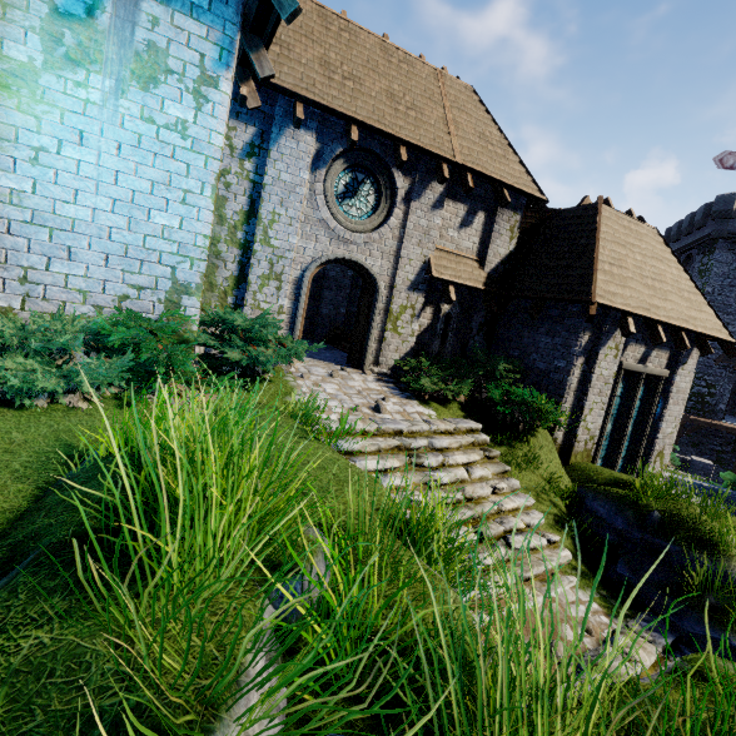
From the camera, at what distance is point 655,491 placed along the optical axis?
797 centimetres

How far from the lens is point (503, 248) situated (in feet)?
40.1

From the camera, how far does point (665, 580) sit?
6932mm

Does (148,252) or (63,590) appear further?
(148,252)

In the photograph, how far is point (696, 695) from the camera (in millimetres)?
2063

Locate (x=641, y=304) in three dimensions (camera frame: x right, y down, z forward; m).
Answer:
(7.21, -1.68, 10.64)

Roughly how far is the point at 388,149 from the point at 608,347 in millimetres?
7694

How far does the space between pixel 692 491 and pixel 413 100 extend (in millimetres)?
11199

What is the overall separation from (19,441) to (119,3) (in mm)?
5655

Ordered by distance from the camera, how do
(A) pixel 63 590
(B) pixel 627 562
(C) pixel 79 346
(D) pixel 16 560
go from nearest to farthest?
(A) pixel 63 590 < (D) pixel 16 560 < (C) pixel 79 346 < (B) pixel 627 562

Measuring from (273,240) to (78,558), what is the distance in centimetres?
883

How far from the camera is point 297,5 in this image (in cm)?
537

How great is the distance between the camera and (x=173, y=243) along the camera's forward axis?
595 centimetres

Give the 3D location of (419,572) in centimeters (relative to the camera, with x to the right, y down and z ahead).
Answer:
(35, 136, 272)

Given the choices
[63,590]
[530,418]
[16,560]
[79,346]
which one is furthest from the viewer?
[530,418]

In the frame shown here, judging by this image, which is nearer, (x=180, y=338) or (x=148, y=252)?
(x=148, y=252)

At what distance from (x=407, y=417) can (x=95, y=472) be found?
6.34m

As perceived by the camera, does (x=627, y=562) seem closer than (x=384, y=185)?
Yes

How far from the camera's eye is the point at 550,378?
11.0 meters

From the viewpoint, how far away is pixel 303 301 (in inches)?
387

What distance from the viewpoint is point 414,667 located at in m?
2.00

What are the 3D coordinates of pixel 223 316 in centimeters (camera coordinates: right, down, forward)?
(-266, -96, 729)

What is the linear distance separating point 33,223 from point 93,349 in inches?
76.3
